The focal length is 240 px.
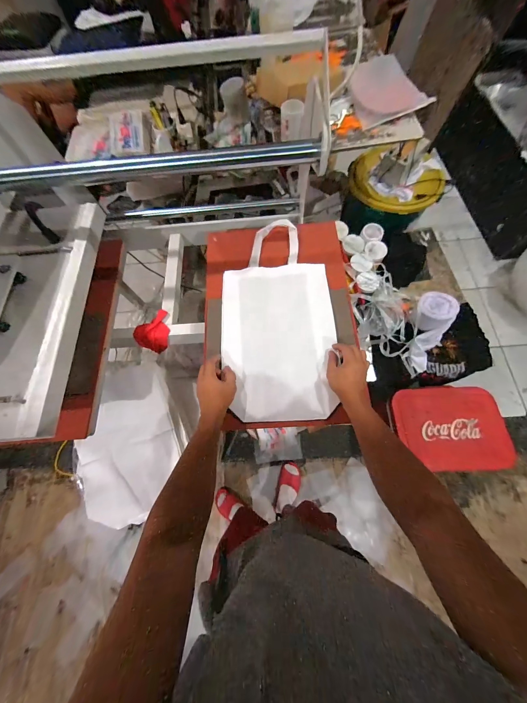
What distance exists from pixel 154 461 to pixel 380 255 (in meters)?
1.183

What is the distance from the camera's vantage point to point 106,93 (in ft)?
3.653

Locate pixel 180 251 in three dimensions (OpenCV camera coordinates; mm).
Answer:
(-311, -375, 900)

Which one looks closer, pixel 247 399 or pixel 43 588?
pixel 247 399

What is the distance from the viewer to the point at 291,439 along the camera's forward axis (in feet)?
2.918

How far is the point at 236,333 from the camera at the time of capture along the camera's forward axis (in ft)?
2.111

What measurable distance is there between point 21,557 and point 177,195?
2.351m

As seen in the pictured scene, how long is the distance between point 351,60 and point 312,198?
22.31 inches

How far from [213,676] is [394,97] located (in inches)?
84.11

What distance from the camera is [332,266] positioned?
67.2cm

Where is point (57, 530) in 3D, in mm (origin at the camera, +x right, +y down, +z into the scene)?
(-1180, 1022, 1370)

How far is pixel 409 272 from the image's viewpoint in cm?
123.5

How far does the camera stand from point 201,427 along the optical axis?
48.7 centimetres

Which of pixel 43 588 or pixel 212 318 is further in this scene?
pixel 43 588

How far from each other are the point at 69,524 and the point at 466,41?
11.716 ft

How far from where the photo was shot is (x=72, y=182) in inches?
29.63

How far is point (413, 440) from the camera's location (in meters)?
1.018

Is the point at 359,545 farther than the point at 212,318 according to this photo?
Yes

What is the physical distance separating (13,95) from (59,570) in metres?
2.879

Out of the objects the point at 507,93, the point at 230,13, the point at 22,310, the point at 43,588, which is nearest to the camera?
the point at 22,310

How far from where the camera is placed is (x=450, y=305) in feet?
3.187

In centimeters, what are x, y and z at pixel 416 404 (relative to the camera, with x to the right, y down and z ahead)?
(66.4, 23.2, 104.0)

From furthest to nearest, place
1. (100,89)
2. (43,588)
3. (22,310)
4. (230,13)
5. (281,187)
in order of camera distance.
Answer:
(230,13) → (43,588) → (100,89) → (281,187) → (22,310)
